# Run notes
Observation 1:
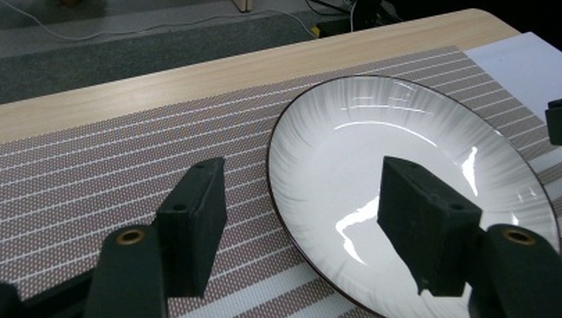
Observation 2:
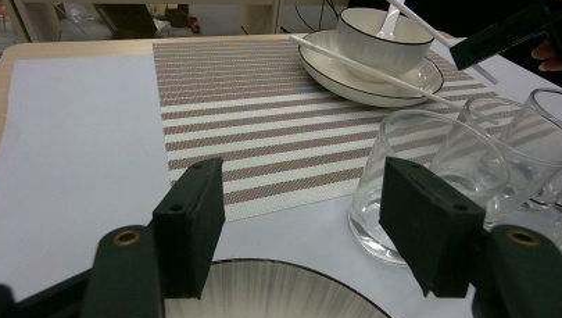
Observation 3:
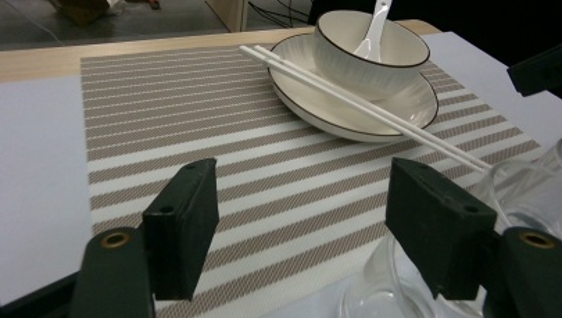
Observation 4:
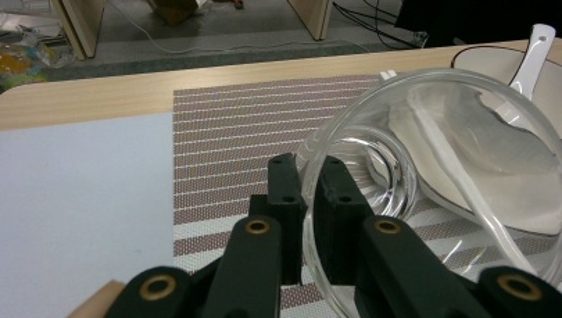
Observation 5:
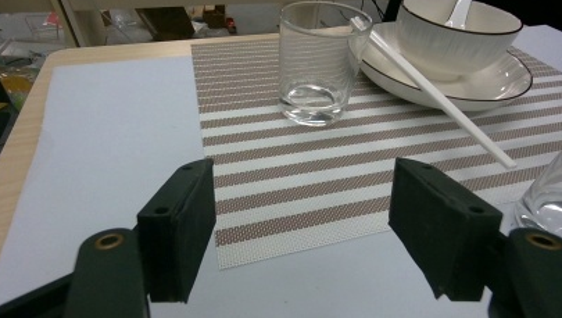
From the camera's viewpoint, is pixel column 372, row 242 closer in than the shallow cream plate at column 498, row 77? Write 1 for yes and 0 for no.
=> 1
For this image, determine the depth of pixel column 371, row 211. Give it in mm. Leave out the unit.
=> 207
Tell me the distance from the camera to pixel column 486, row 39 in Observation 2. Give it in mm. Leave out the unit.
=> 256
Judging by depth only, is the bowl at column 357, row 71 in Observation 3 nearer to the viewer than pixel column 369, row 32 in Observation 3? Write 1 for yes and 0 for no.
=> 1
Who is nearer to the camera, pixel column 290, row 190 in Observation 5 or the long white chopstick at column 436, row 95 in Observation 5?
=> pixel column 290, row 190 in Observation 5
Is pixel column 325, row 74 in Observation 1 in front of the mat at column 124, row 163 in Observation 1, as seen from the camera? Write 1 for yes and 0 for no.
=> 0
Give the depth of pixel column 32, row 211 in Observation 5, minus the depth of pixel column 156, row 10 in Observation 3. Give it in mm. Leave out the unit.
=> -1636
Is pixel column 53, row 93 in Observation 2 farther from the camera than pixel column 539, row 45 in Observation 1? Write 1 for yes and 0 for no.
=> 0
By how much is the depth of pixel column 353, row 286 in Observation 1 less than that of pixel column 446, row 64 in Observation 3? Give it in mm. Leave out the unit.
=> 292
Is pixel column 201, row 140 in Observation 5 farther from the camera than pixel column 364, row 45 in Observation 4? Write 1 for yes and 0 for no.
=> 0
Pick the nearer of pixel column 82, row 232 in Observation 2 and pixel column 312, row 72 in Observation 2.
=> pixel column 82, row 232 in Observation 2
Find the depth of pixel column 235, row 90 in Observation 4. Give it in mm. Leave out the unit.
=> 304
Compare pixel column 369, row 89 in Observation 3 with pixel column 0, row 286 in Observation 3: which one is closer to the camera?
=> pixel column 0, row 286 in Observation 3
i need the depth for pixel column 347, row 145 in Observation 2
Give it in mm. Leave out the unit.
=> 298
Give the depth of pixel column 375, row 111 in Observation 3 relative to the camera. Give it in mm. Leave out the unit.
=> 272
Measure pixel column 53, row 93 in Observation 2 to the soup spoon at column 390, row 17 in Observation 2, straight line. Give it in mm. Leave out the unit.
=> 400
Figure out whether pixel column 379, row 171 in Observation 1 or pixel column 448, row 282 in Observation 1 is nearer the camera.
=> pixel column 448, row 282 in Observation 1
